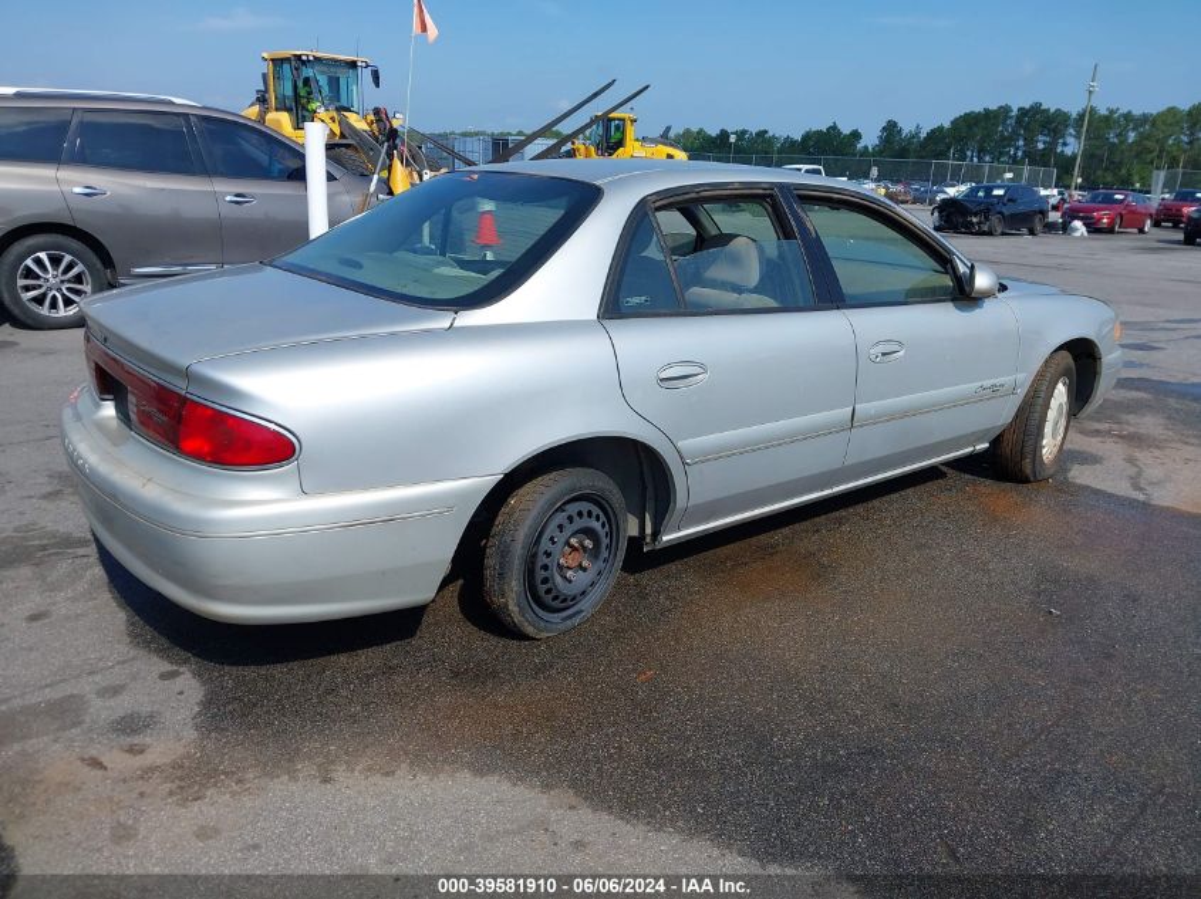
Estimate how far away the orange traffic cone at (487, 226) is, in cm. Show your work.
Endpoints: (491, 200), (485, 259)
Physical span ≈ 21.0 cm
Span in the image = √((491 - 485)² + (259 - 200)²) = 59 px
Focal length ≈ 1010 px
Depth = focal length × physical span / span in the image = 1010 × 21.0 / 59 = 359.5 cm
